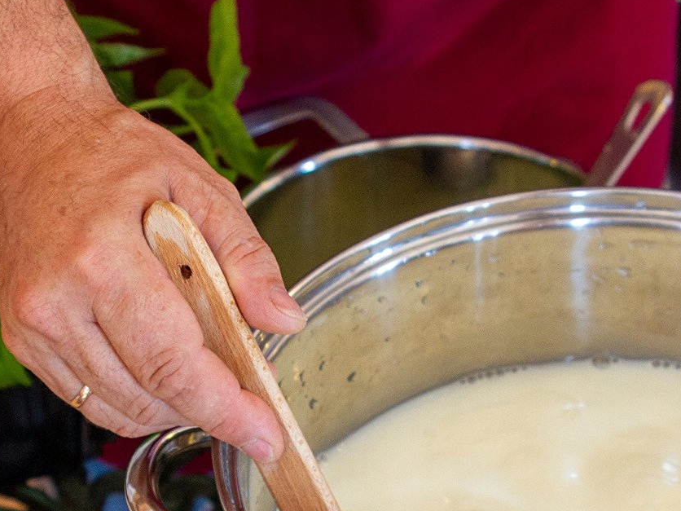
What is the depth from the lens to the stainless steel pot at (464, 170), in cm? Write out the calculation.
Opposite edges: (255, 226), (673, 98)
Physical span across the view ≈ 31.7 cm
Apparent span = sqrt((673 - 255)^2 + (226 - 98)^2) = 437 px
Focal length ≈ 1450 px
Distance from the camera = focal length * physical span / apparent span = 1450 * 31.7 / 437 = 105.2 cm
